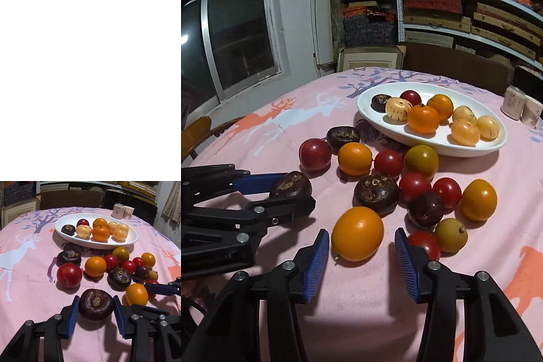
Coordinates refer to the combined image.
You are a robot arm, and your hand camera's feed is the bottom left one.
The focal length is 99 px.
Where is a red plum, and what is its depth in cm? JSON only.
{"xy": [69, 275], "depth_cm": 13.4}
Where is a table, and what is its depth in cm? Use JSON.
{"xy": [17, 296], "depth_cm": 12.0}
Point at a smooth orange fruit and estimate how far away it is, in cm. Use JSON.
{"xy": [137, 294], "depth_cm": 13.1}
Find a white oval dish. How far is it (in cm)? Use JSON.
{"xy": [96, 243], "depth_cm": 19.2}
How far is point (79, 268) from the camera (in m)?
0.15
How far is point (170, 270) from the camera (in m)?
0.23
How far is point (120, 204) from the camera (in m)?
0.46
